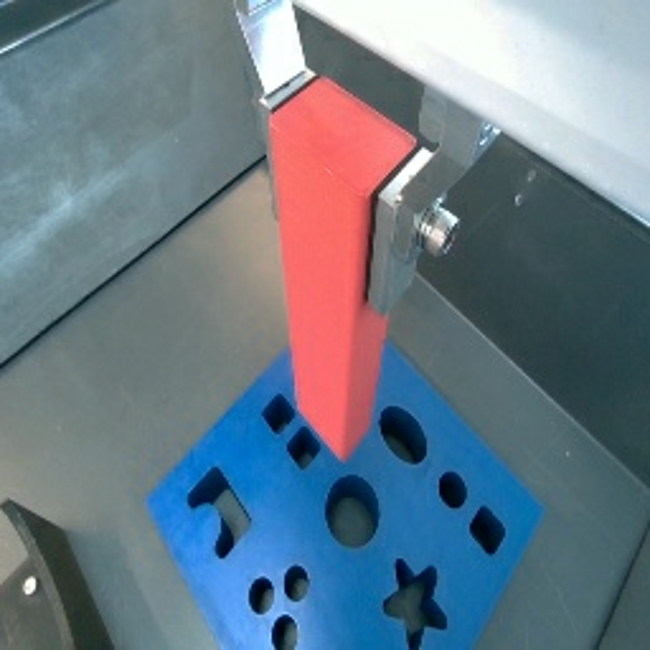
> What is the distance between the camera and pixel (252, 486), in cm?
roughly 32.8 centimeters
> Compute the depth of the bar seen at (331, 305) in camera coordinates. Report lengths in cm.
roughly 14.9 centimeters
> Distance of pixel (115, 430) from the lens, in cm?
roughly 40.5 centimeters
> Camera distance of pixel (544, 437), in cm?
roughly 39.2 centimeters
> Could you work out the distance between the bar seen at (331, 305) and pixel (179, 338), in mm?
roughly 343 millimeters
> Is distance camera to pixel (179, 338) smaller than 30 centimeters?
no
